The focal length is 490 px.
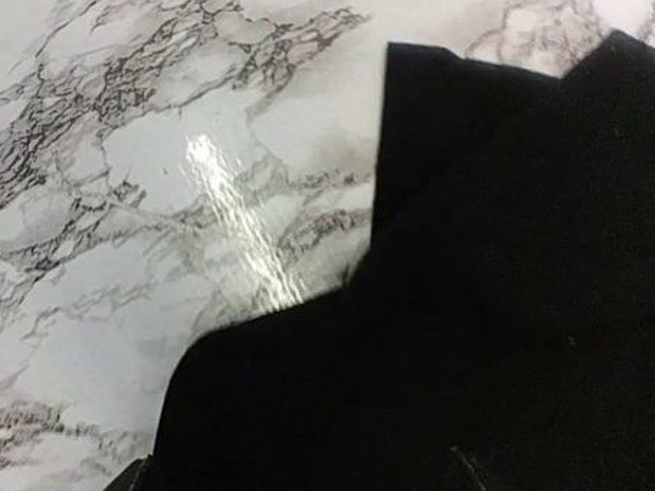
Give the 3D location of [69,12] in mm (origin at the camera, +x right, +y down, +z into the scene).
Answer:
(-113, -103, 176)

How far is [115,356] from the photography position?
15.9 cm

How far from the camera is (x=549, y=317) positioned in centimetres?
17.6

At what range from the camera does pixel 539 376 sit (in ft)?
0.571

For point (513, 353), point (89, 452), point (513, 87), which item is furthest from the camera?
point (513, 87)

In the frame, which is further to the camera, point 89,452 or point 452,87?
point 452,87

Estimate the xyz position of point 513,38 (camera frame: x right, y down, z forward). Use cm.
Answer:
(9.1, -10.0, 21.0)

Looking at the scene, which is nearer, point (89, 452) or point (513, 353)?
point (89, 452)

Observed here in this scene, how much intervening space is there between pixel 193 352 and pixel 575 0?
0.858 feet

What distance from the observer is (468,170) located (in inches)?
7.34

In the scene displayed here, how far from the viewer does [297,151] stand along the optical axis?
182 millimetres

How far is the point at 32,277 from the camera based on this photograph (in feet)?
0.517

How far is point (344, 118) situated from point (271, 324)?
0.084 metres

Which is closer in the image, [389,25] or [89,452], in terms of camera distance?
[89,452]

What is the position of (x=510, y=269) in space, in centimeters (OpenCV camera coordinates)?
(7.0, 1.0, 17.7)

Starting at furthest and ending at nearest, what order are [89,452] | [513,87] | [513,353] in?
[513,87] → [513,353] → [89,452]

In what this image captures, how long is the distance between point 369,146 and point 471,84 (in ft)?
0.180

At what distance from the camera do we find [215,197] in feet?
0.571

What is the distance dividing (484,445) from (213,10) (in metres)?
0.206

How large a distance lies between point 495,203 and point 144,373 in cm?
14.6

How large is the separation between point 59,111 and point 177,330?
3.92 inches

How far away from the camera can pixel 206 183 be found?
0.174 meters

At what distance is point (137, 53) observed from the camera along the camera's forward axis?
0.178m
